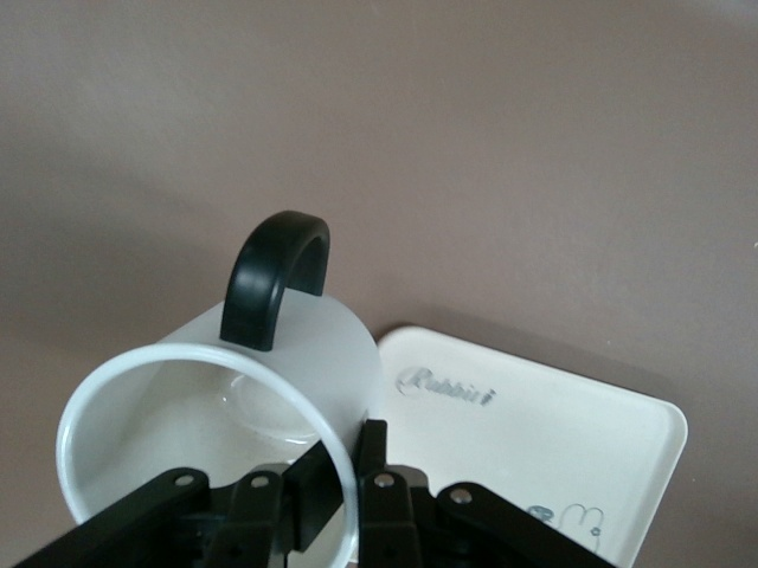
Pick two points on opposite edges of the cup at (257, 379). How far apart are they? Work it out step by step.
Physical size ≈ 8.7 cm
Edge pixels: (119, 356), (376, 399)
Size in the image = √((376 - 119)² + (399 - 356)²) = 261 px
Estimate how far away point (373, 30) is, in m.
0.348
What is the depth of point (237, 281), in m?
0.128
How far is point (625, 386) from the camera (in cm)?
41.7
